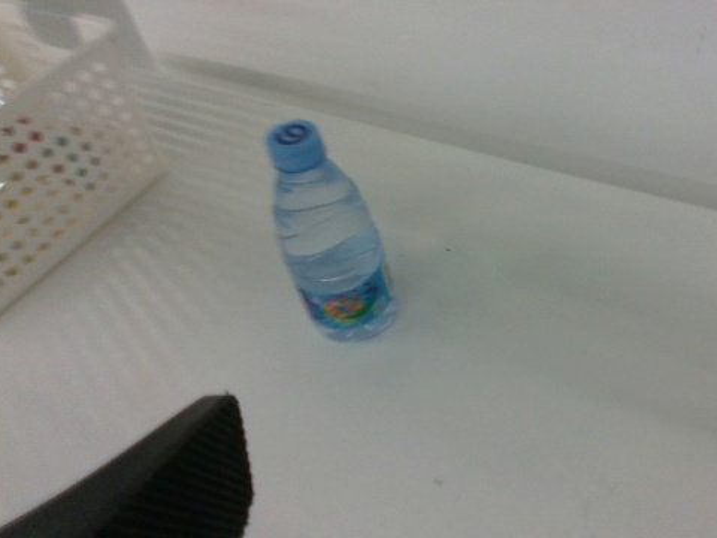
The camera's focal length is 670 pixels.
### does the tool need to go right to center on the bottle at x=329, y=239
No.

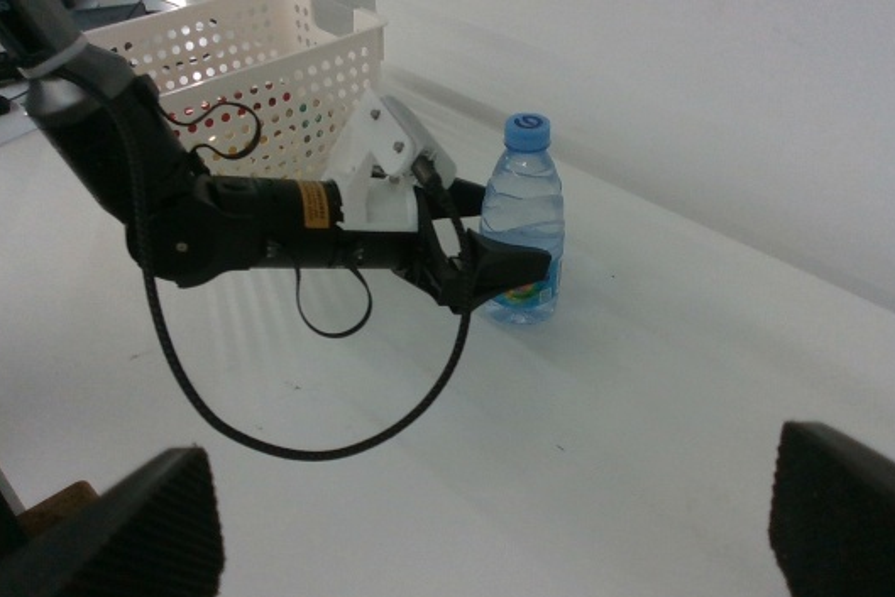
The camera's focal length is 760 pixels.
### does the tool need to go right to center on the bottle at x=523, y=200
Yes.

